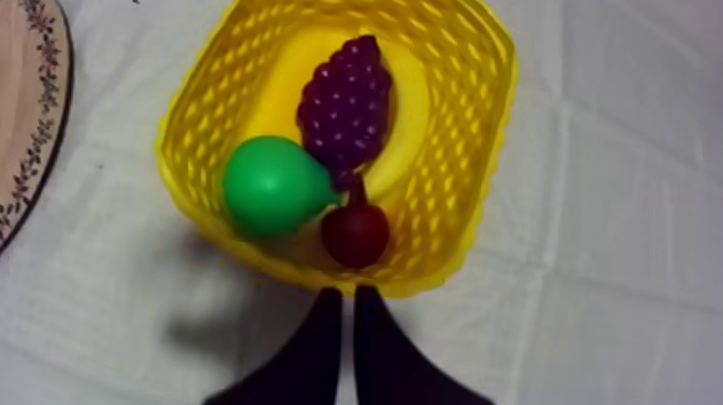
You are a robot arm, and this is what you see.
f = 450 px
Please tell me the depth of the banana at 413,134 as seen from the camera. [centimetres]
Somewhere near 31.5 cm.
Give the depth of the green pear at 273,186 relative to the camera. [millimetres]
261 mm.
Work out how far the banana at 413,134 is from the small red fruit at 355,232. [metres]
The distance is about 0.083 m.
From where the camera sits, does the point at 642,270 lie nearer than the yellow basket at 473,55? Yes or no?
no
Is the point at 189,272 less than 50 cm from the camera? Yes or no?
yes
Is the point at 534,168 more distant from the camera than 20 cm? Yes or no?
yes
